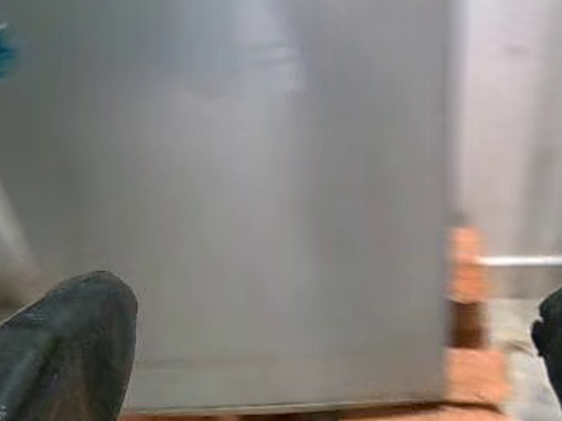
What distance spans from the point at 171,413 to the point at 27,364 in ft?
2.52

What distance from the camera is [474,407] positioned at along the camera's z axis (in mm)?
770

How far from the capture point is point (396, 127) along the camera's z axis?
0.56 metres

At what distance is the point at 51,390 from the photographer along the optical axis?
0.227ft

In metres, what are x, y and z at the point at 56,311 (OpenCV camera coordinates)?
(-0.028, 0.013, 0.079)

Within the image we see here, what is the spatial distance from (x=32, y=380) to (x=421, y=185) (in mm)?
545

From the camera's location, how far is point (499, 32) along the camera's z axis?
923 mm

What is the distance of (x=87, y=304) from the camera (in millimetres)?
84

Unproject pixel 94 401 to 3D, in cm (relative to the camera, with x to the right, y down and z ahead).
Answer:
(-2.5, 2.5, 8.2)

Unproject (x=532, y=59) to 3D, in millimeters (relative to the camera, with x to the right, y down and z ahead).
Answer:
(361, -215, 934)

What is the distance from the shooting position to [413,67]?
1.735 ft

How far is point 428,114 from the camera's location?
0.55m

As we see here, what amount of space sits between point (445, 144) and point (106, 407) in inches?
20.18

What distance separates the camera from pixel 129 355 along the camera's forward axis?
9.9 centimetres

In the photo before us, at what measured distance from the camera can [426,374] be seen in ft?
2.42
